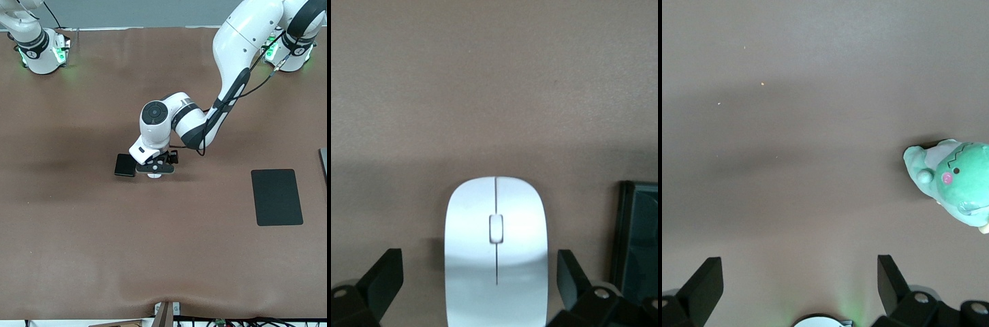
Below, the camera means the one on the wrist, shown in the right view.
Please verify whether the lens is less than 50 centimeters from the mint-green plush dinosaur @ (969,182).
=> Yep
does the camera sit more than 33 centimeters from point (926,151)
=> Yep
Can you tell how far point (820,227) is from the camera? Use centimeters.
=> 56.1
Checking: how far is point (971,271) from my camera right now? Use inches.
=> 25.4
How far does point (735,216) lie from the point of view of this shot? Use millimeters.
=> 535
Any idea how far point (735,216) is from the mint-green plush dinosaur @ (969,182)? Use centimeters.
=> 42.4
